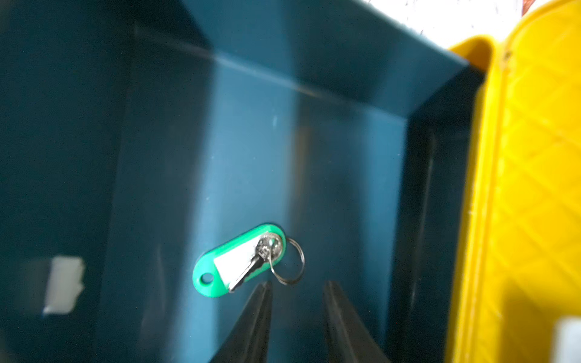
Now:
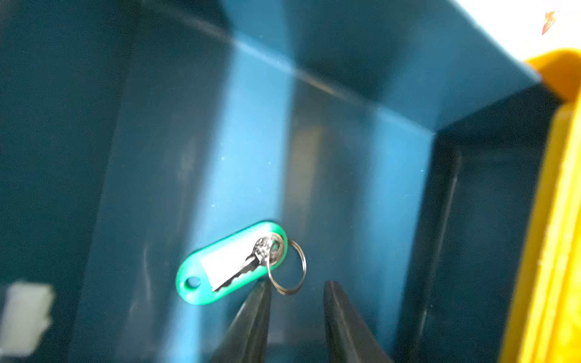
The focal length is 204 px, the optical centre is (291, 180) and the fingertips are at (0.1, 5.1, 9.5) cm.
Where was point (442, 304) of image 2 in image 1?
[429, 285]
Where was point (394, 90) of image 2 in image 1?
[367, 88]
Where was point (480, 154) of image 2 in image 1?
[448, 135]
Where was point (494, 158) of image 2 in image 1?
[460, 136]
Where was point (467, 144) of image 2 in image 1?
[438, 126]
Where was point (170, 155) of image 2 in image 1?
[170, 166]
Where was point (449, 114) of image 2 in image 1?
[413, 102]
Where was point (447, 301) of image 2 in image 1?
[432, 281]
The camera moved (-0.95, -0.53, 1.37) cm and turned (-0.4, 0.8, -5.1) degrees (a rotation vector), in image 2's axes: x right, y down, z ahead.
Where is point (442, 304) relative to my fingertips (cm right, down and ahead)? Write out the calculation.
Same point in image 1: (429, 285)
Lens distortion: small
Corrected for the turn = (429, 285) rotated by (0.4, -0.8, 5.1) degrees = (415, 294)
Disparity in x = 415 - 442 = -27 px
Pixels from centre = 415 - 291 = 124 px
Depth = (focal length × move right - pixels from centre × move ahead) / disparity = (204 × (-0.95) - 124 × 1.37) / (-27) = (-193.8 - 169.88) / (-27) = -363.68 / (-27) = 13.5 cm
Right of the camera ≈ 10.0 cm
Down from the camera ≈ 7.7 cm
Offset = (right, down, depth) - fingertips = (10.0, 7.7, 13.5) - (0.1, 5.1, 9.5) = (9.9, 2.6, 4.0) cm
Would closing now pinch that exact spot? no
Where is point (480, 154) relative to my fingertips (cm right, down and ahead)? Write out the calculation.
Same point in image 1: (448, 135)
Lens distortion: small
Corrected for the turn = (448, 135) rotated by (0.4, -0.8, 5.1) degrees = (447, 148)
Disparity in x = 447 - 480 = -33 px
Pixels from centre = 447 - 291 = 156 px
Depth = (focal length × move right - pixels from centre × move ahead) / disparity = (204 × (-0.95) - 156 × 1.37) / (-33) = (-193.8 - 213.72) / (-33) = -407.52 / (-33) = 12.3 cm
Right of the camera = (x - centre x) × depth / focal length = (480 - 291) × 12.3 / 204 = 11.4 cm
Down from the camera = (y - centre y) × depth / focal length = (154 - 180) × 12.3 / 204 = -1.6 cm
Offset = (right, down, depth) - fingertips = (11.4, -1.6, 12.3) - (0.1, 5.1, 9.5) = (11.3, -6.7, 2.8) cm
Would closing now pinch that exact spot? no
